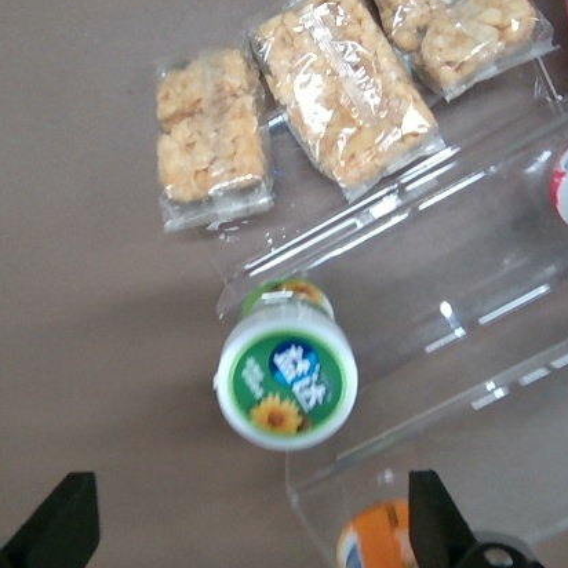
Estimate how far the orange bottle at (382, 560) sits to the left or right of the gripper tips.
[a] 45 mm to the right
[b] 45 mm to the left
a
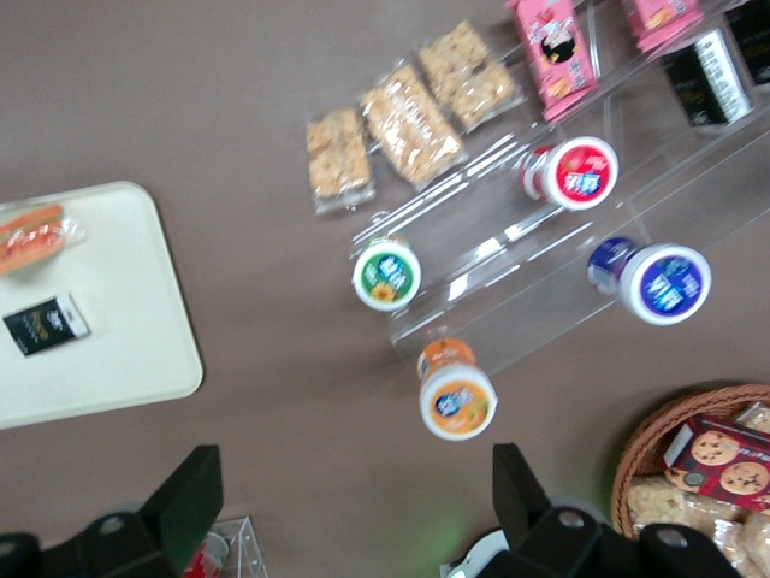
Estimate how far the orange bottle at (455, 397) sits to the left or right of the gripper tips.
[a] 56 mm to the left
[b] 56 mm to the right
b
